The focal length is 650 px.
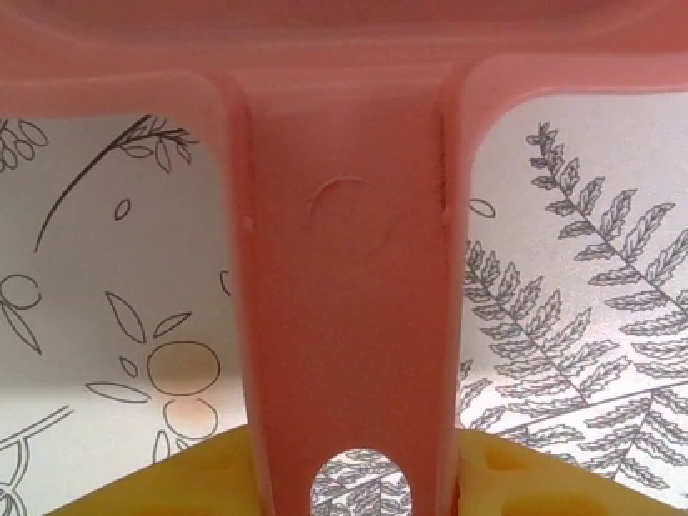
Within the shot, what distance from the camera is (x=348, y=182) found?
0.216ft

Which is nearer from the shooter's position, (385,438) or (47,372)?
(385,438)

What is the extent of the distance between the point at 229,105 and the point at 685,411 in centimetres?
10.1

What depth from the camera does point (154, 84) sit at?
64 millimetres

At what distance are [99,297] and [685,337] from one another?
10.1 cm

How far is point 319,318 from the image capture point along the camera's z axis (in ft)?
0.231

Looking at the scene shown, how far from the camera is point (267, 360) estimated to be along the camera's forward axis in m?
0.072

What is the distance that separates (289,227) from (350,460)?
6.7 cm

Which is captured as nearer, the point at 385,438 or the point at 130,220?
the point at 385,438

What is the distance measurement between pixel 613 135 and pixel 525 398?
0.048 m

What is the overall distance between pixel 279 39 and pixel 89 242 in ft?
0.151

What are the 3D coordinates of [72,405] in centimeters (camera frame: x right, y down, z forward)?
(-4.9, 2.6, 11.8)

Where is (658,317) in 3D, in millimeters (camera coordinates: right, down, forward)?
(54, 10, 112)

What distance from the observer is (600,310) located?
111 millimetres

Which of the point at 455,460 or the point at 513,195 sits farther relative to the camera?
the point at 513,195

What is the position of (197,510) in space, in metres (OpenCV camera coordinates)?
(-0.016, 0.028, 0.073)

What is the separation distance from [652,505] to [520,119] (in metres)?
0.057

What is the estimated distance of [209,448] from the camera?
0.084 meters

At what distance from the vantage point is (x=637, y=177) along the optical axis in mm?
104

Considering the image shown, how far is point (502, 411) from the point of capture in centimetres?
11.8

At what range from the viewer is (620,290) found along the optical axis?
0.110 metres
